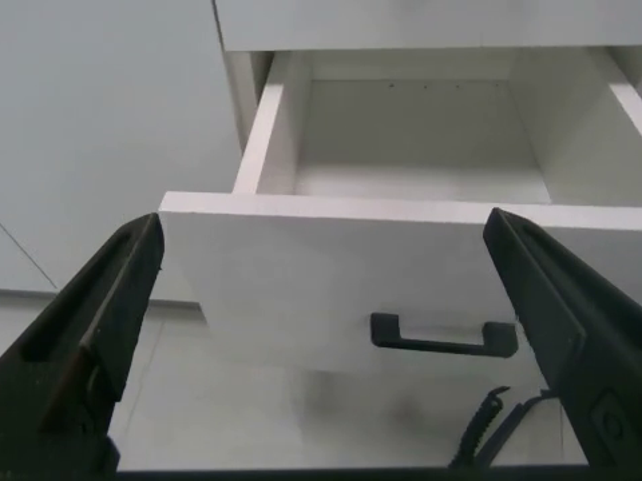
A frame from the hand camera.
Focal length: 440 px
**What is the depth value of the point at <143, 430>? Give it in mm.**
Around 659 mm.

**how about the point at <290, 91>, is it farther than 300 mm from the camera**
Yes.

**Estimate the real-world distance between the point at <290, 91> and the point at <125, 207>. Give it in mm.**
Around 254 mm.

**How far is the point at <258, 84> from where the picture was taken? Give it in mm.**
Estimated at 418 mm.

**How far back from the lens is the point at <125, 207>? Give it in mm.**
The camera is 534 mm from the point at <125, 207>.

**For the point at <413, 251> and the point at <415, 183>, which is farther from the camera?**
My answer is the point at <415, 183>.

**Check whether the distance from the camera to the point at <522, 163> is below 800 mm.**
Yes.

